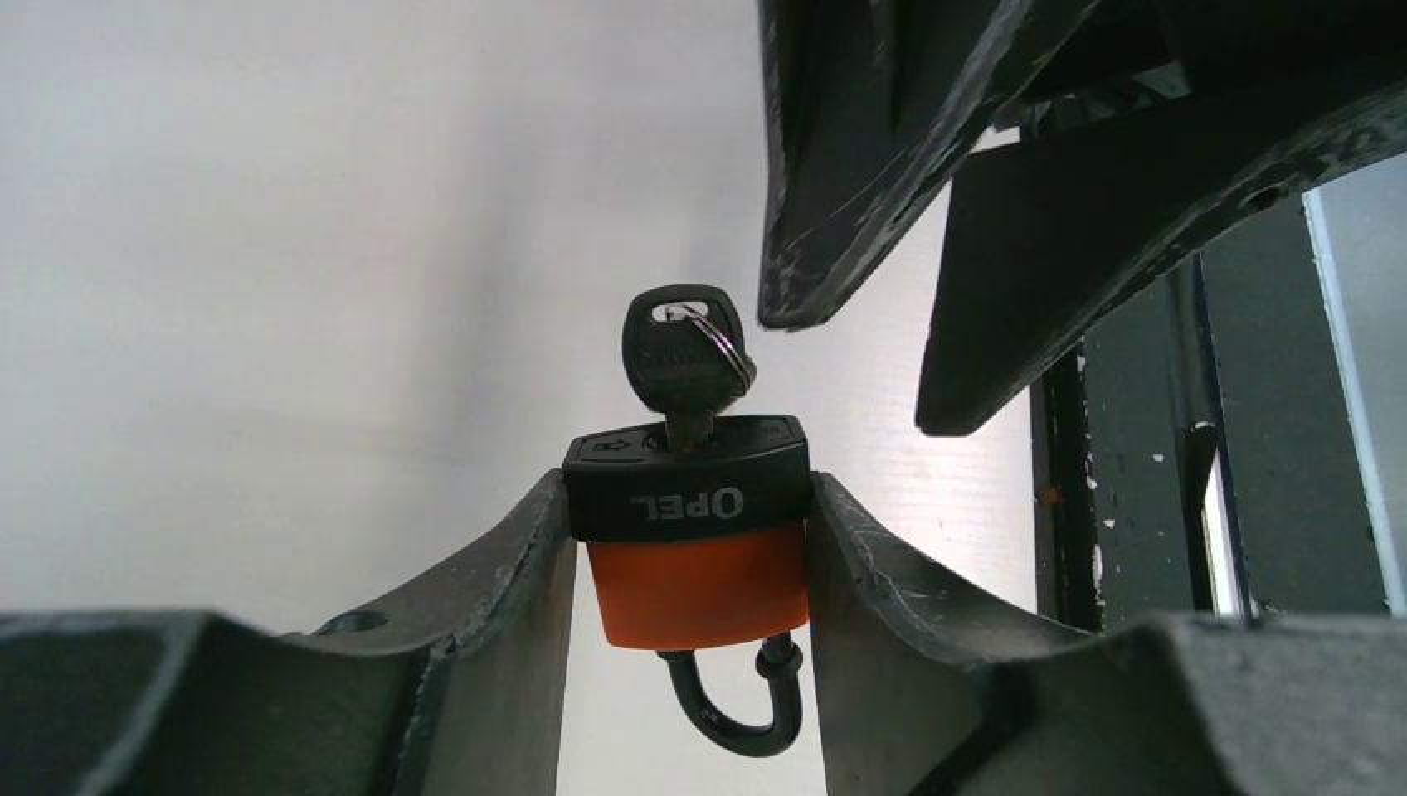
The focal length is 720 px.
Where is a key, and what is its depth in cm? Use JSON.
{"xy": [691, 372], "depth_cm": 12.8}
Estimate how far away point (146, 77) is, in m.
0.327
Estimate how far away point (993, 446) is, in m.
0.299
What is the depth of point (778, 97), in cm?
12.8
